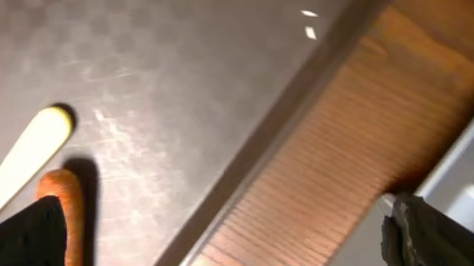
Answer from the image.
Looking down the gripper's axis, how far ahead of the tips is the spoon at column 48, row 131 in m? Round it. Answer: Something like 0.14 m.
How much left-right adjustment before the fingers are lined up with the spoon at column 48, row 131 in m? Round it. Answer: 0.10 m to the left or so.
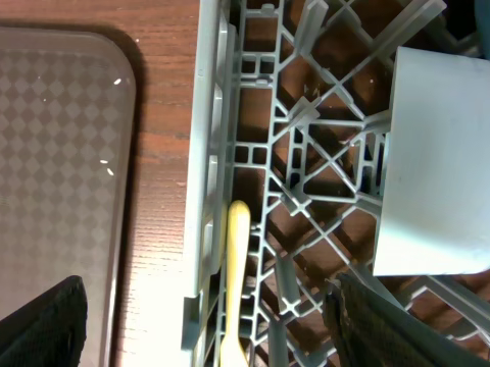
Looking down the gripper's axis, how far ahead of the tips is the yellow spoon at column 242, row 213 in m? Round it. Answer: Something like 0.14 m.
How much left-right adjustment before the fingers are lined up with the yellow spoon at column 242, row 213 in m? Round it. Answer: 0.03 m to the right or so.
